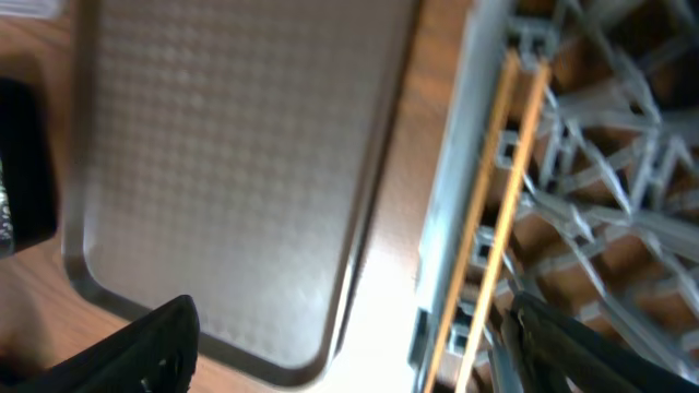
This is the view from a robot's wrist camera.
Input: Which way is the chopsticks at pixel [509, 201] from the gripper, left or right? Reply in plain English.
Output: Right, judging by the image.
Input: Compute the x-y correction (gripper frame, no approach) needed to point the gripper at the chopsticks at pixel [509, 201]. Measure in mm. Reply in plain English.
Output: Shift 103 mm right and 26 mm down.
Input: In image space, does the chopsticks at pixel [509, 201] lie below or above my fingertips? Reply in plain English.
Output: The chopsticks at pixel [509, 201] appears above the fingertips in the picture.
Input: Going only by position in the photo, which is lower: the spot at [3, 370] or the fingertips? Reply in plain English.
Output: The spot at [3, 370] is lower in the photo.
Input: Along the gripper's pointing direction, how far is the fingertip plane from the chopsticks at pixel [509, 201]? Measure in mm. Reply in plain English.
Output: 133 mm.
